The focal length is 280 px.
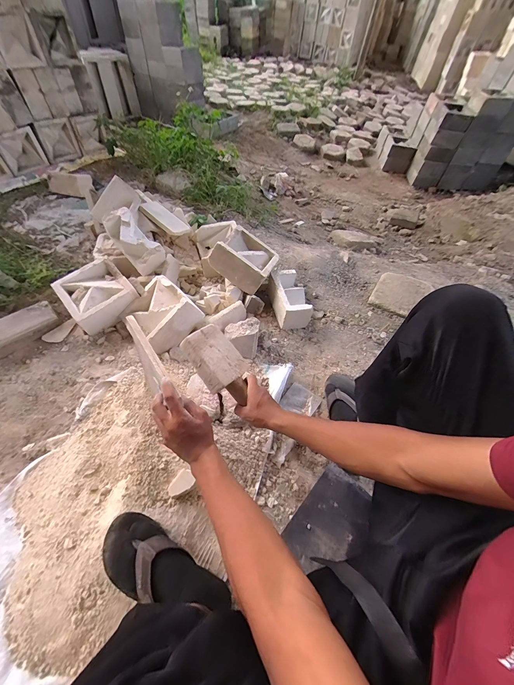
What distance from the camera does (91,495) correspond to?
0.602m

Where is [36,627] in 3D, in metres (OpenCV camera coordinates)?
(-0.398, 0.515, 0.500)

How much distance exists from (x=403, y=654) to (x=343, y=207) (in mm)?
2248

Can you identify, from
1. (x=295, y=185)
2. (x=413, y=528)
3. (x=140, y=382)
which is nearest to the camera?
(x=413, y=528)

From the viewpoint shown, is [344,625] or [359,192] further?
[359,192]

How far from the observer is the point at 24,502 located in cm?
62.5

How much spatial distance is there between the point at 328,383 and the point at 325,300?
1.253 ft

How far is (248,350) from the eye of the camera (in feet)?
2.915

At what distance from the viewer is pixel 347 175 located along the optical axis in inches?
93.97

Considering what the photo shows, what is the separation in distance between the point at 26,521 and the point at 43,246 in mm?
1083

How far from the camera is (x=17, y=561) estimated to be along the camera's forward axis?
0.560 m

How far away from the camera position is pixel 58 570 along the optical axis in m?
0.541

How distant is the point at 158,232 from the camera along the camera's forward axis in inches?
45.62

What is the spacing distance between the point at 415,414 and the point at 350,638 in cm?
28.4

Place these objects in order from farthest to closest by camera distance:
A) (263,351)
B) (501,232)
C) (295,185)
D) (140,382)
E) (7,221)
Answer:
1. (295,185)
2. (501,232)
3. (7,221)
4. (263,351)
5. (140,382)

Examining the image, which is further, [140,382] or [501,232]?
[501,232]

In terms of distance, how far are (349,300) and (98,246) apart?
3.198 feet

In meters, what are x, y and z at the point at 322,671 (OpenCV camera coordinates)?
(0.049, 0.246, 0.207)

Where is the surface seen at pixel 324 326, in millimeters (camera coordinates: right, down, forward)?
(241, -59, 991)

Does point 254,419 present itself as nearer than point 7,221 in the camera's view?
Yes

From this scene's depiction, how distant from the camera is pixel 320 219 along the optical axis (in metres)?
1.875

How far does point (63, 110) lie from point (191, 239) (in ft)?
3.865

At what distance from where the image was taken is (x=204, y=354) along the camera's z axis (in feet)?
1.975
